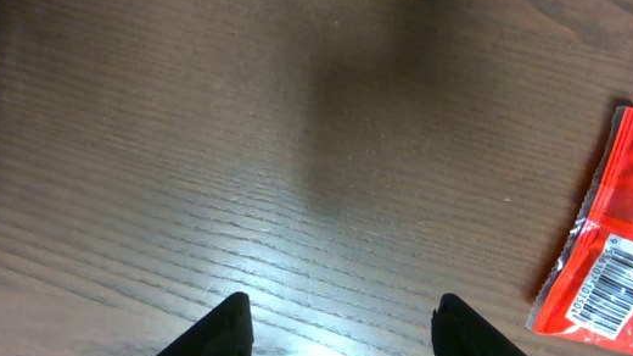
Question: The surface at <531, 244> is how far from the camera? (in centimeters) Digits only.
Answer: 18.9

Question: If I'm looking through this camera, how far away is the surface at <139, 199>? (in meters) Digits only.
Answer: 0.194

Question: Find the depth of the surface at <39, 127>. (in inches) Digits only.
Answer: 7.6

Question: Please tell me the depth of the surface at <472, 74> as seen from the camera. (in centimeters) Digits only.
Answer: 18.5

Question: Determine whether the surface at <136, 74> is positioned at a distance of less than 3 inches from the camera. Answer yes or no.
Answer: No.

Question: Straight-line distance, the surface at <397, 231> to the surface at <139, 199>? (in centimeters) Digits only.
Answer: 12.5

